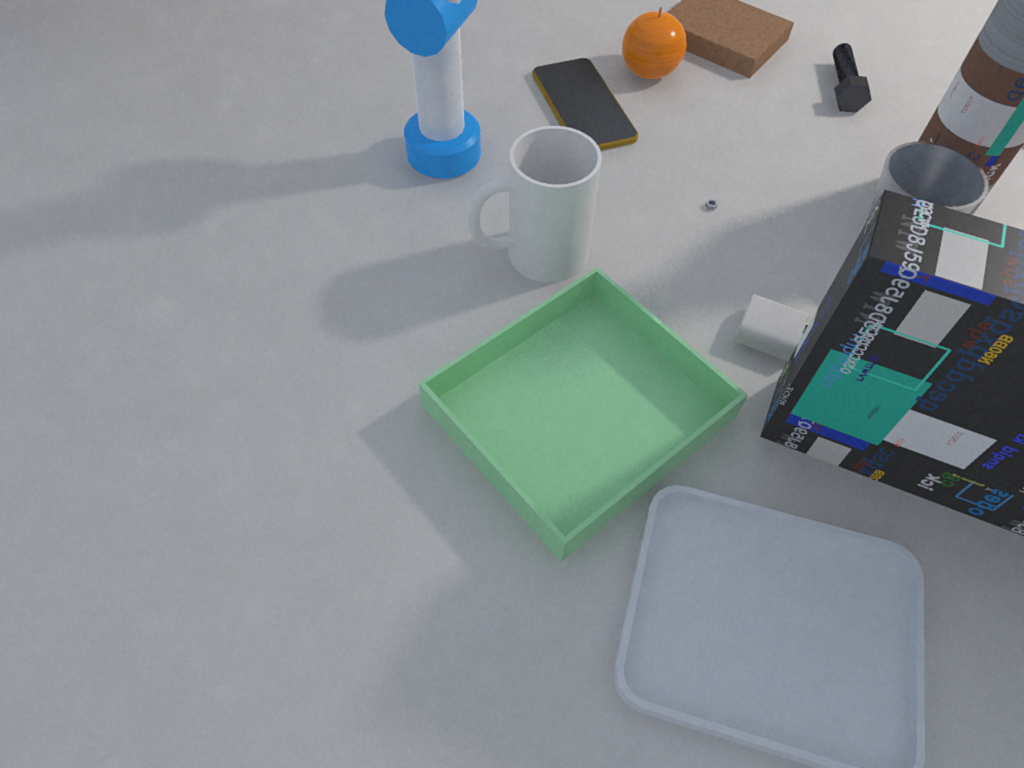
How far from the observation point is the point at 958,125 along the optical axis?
0.622m

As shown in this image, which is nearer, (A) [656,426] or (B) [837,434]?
(B) [837,434]

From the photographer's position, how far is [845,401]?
49.1cm

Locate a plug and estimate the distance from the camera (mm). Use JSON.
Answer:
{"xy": [771, 327], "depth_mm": 591}

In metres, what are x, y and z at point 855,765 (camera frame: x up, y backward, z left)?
(-0.224, -0.438, -0.202)

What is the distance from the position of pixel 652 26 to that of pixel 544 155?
251 millimetres

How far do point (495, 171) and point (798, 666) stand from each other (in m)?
0.498

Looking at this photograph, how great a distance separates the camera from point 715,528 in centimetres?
51.8

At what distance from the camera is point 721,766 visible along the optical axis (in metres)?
0.439

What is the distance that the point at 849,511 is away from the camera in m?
0.529

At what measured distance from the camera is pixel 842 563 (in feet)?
1.657

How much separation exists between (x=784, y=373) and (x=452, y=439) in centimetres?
25.5

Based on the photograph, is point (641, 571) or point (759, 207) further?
point (759, 207)

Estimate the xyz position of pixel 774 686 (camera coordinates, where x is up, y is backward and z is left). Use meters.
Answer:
(-0.187, -0.461, -0.162)

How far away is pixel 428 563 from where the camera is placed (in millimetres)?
505

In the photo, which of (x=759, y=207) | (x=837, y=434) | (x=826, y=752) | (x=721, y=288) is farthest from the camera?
(x=759, y=207)

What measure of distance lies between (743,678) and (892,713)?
0.090m

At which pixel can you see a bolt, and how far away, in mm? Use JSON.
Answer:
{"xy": [849, 81], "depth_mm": 754}

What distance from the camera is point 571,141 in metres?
0.597
